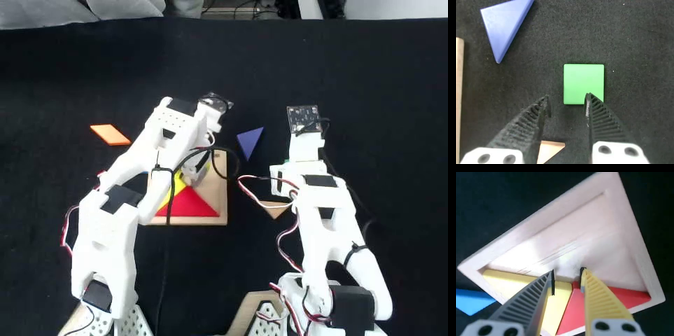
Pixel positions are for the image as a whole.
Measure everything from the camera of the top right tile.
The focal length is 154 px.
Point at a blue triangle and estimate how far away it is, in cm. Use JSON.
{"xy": [505, 22], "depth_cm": 13.5}
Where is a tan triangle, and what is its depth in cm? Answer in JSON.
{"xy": [550, 150], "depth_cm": 13.9}
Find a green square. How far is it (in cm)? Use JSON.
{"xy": [583, 84], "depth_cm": 13.7}
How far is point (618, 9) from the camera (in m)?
0.144
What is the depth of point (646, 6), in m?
0.144
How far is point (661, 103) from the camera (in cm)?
14.4
